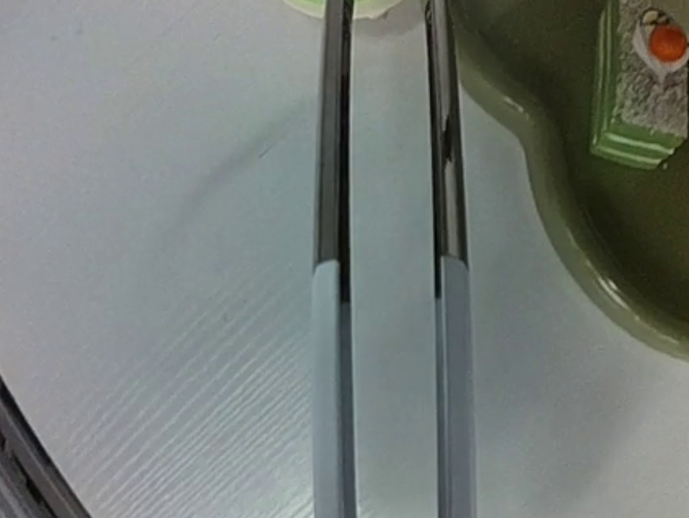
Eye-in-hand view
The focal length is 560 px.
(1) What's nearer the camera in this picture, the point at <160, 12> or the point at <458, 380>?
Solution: point at <458, 380>
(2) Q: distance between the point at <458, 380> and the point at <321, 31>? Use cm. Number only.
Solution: 18.8
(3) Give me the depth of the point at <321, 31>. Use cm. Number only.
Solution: 22.5
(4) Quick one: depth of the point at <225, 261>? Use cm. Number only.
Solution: 21.3
